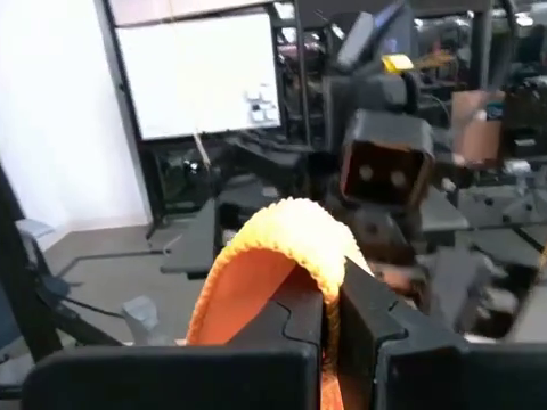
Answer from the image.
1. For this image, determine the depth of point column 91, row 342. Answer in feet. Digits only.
2.0
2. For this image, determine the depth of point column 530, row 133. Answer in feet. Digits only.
6.1
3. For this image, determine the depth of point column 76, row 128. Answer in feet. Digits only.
10.9
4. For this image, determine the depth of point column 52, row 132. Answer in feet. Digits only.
10.8
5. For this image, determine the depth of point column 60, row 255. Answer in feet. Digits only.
11.2
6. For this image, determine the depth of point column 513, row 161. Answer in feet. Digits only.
6.4
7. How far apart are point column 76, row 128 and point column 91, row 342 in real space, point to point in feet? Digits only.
10.5
